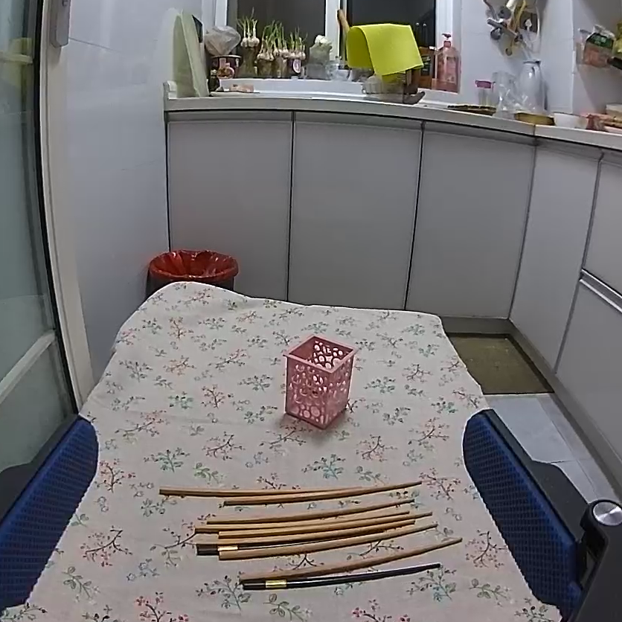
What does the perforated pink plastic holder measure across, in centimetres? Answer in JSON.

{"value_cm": 9.3}

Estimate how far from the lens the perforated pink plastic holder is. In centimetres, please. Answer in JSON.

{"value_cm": 60.0}

